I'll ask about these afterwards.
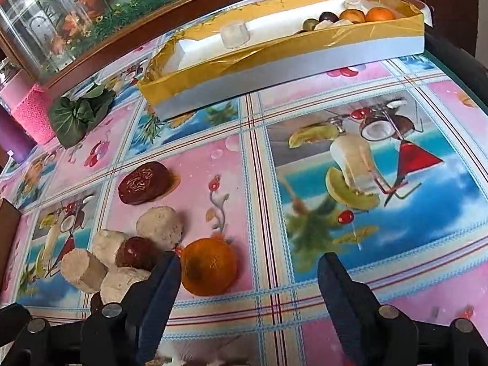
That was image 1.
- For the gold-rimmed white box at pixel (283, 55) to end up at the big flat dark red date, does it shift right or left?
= left
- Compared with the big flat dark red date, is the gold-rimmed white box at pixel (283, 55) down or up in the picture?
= up
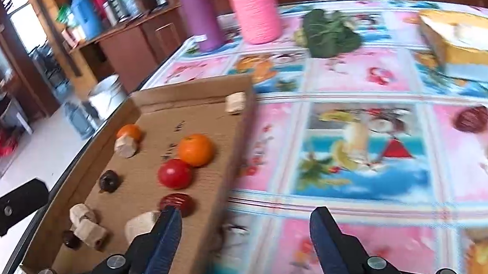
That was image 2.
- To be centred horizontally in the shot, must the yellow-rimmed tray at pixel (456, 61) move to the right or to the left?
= left
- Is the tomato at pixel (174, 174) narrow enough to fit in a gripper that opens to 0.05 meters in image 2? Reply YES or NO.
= YES
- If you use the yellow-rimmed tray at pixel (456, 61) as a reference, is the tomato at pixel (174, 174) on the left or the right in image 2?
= left
